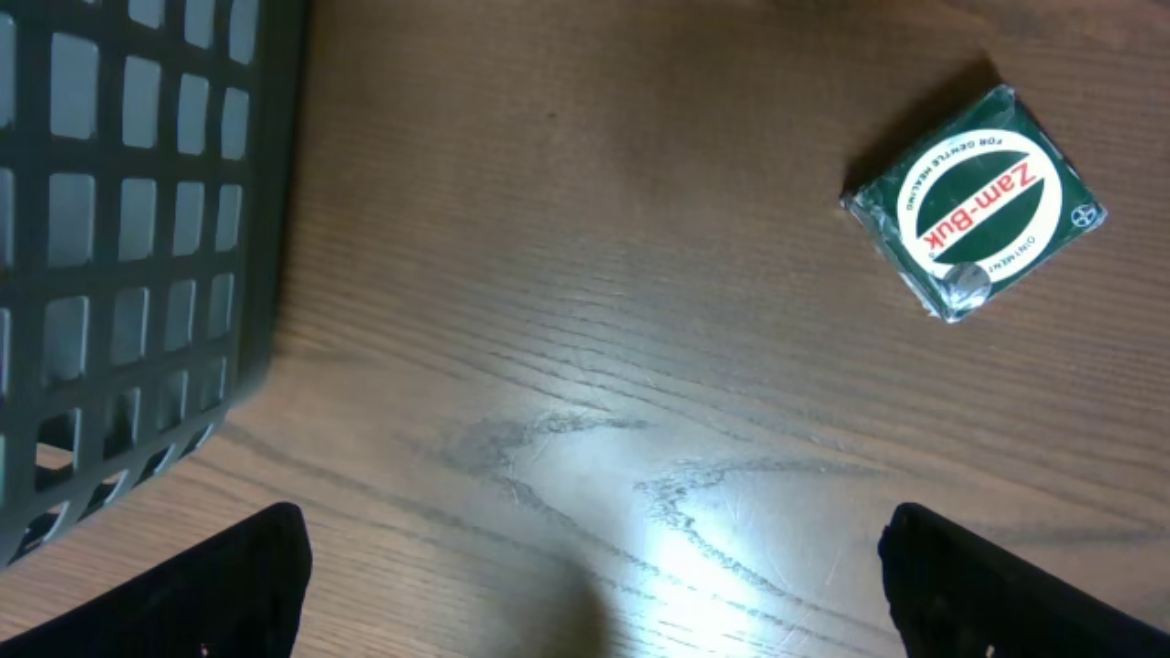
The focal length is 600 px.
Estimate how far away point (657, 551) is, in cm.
28.5
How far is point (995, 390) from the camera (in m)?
0.247
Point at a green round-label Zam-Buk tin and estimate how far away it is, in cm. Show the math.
Position in the image: (980, 203)
Opposite edges: (927, 142), (1024, 275)
Span in pixels = sqrt((1024 - 927)**2 + (275 - 142)**2) = 165 px
True span ~ 6.1 cm
Depth = focal length * true span / span in pixels = 600 * 6.1 / 165 = 22.2 cm
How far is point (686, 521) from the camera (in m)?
0.280
